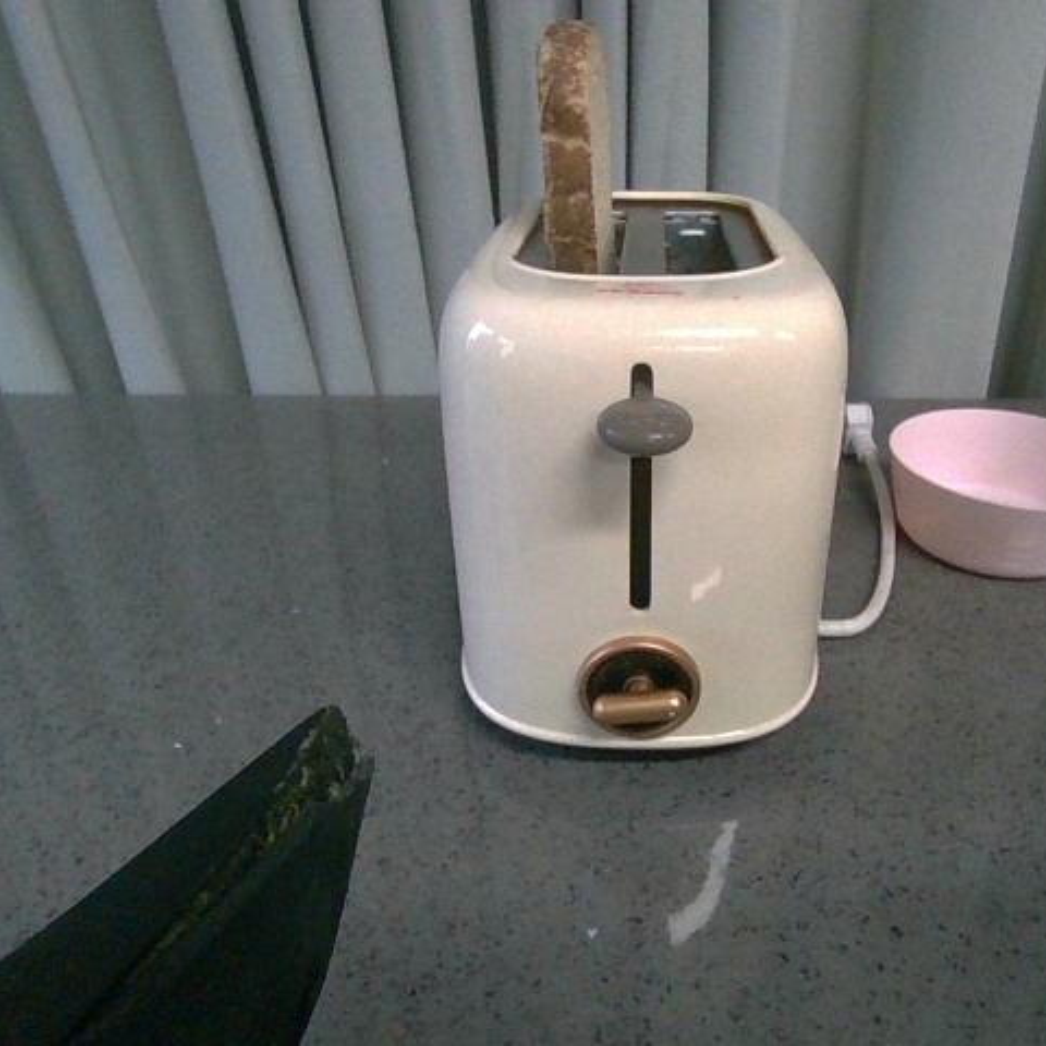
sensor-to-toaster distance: 221 mm.
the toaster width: 118 mm.
